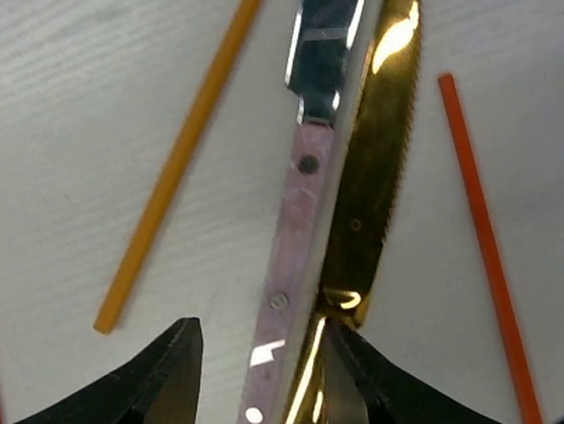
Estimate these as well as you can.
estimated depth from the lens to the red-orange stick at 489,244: 6.9 inches
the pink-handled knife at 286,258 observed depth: 7.1 inches
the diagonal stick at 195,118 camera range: 6.8 inches
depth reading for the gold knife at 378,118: 6.6 inches
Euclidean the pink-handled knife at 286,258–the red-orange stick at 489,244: 2.5 inches
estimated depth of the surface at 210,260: 7.3 inches
